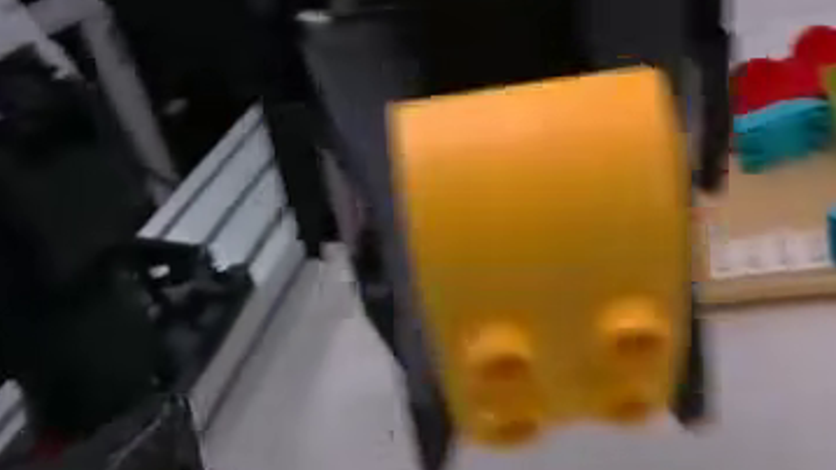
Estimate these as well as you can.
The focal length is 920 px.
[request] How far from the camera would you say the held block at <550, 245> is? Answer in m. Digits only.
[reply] 0.102
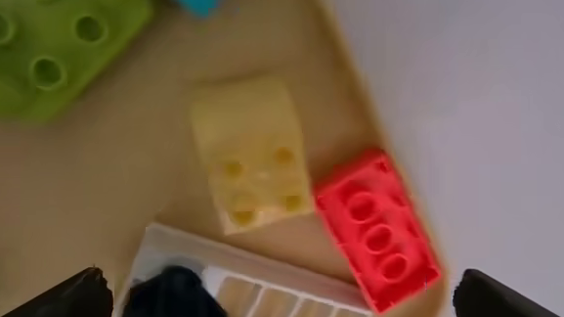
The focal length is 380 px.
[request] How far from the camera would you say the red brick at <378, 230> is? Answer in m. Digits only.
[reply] 0.158
